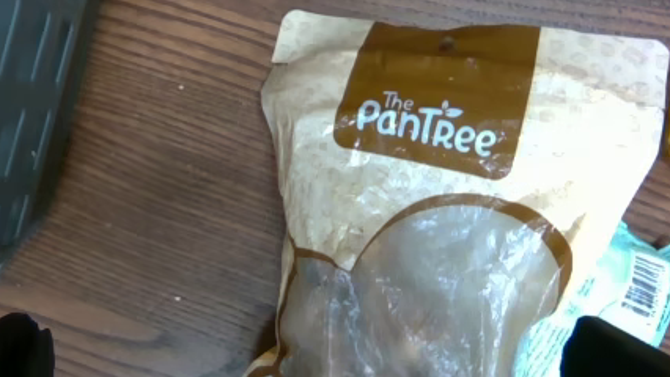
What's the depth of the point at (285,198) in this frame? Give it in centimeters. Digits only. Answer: 21.4
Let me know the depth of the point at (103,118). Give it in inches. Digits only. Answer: 9.6
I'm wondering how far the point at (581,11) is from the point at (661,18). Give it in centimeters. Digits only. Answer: 3.6
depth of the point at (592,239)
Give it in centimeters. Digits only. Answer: 19.5
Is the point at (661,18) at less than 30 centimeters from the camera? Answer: yep
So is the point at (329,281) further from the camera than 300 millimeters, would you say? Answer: nope
